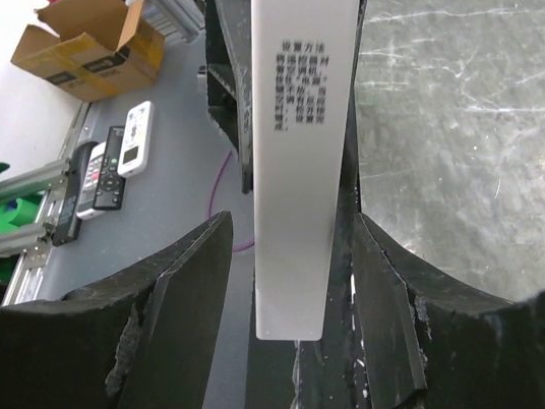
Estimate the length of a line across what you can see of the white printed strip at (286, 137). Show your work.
True size ≈ 2.9 cm
Edges: (253, 137), (344, 137)
Apparent size = 344 - 253 = 91 px
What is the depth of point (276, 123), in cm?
12.5
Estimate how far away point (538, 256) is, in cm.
31.4
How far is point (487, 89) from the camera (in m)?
0.405
